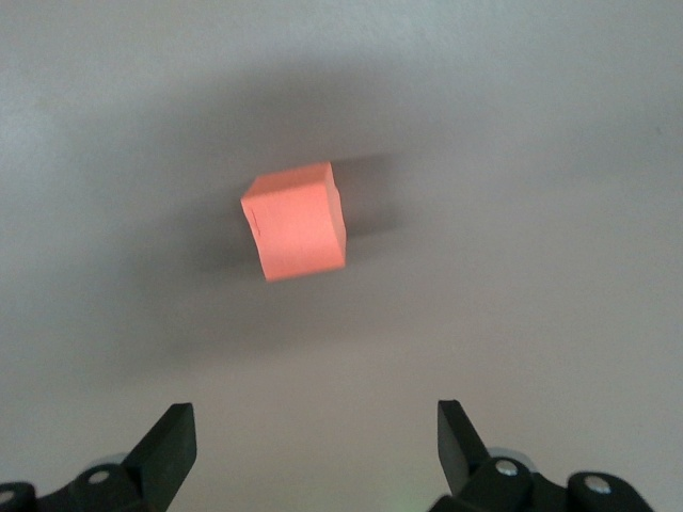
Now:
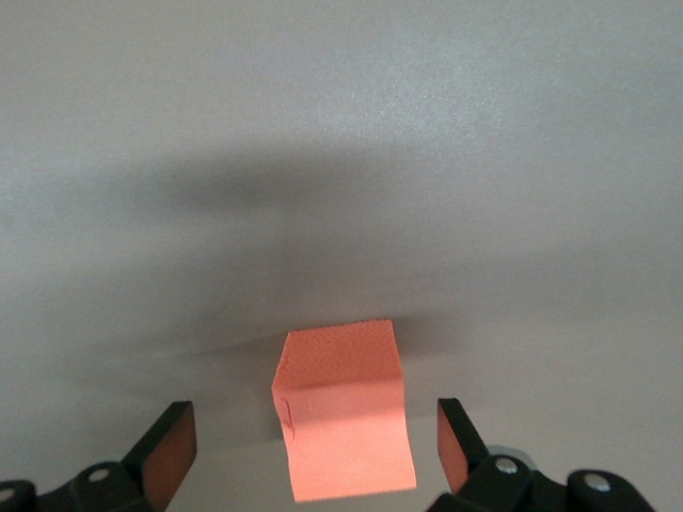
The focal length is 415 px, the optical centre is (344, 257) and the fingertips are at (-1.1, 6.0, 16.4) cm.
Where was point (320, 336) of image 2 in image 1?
[278, 176]
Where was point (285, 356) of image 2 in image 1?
[252, 186]
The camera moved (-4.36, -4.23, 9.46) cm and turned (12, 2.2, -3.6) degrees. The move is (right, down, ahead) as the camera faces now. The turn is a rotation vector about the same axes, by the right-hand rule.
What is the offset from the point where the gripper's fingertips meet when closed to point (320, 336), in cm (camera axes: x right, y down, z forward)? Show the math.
Match in image 1: (278, 176)
Lens distortion: small
With the camera's turn undone = (278, 176) rotated by (-12, -2.2, 3.6) degrees = (265, 259)
Shift in y = 259 - 336 = -77 px
Pixels from centre = 259 - 257 = 2 px
Depth = (focal length * move down - pixels from centre * move ahead) / shift = (415 * (-4.23) - 2 * 9.46) / (-77) = (-1755.45 - 18.92) / (-77) = -1774.37 / (-77) = 23.0 cm
Right of the camera = (x - centre x) * depth / focal length = (320 - 344) * 23.0 / 415 = -1.3 cm
Down from the camera = (y - centre y) * depth / focal length = (336 - 257) * 23.0 / 415 = 4.4 cm
Offset = (right, down, depth) - fingertips = (-1.3, 4.4, 23.0) - (-1.1, 6.0, 16.4) = (-0.2, -1.6, 6.6) cm
Would closing now pinch that exact spot? no
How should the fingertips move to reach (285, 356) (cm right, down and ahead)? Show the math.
Match in image 1: (252, 186)
Lens distortion: small
With the camera's turn undone = (252, 186) rotated by (-12, -2.2, 3.6) degrees = (239, 267)
Shift in y = 267 - 356 = -89 px
Pixels from centre = 267 - 257 = 10 px
Depth = (focal length * move down - pixels from centre * move ahead) / shift = (415 * (-4.23) - 10 * 9.46) / (-89) = (-1755.45 - 94.6) / (-89) = -1850.05 / (-89) = 20.8 cm
Right of the camera = (x - centre x) * depth / focal length = (285 - 344) * 20.8 / 415 = -3.0 cm
Down from the camera = (y - centre y) * depth / focal length = (356 - 257) * 20.8 / 415 = 5.0 cm
Offset = (right, down, depth) - fingertips = (-3.0, 5.0, 20.8) - (-1.1, 6.0, 16.4) = (-1.9, -1.0, 4.4) cm
Would closing now pinch that exact spot? no
